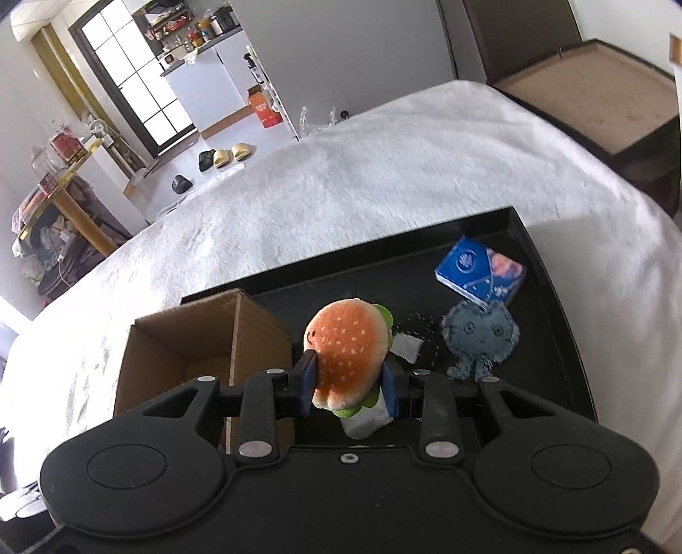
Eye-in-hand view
If the blue tissue packet near (x=484, y=275) slid into the burger plush, which way would the burger plush get knocked from the camera's view, left or right?
Left
From the camera's viewpoint, would 'go left of the blue tissue packet near (x=484, y=275)' be a good hint for finding the burger plush?
Yes
Which would a tape measure from the camera show a bigger reading for, the blue tissue packet near (x=484, y=275) or the burger plush?
The blue tissue packet
For the blue tissue packet near (x=484, y=275) and the burger plush to be equally far from the camera by moving only the burger plush, should the burger plush go toward the camera or away from the camera?
Away from the camera
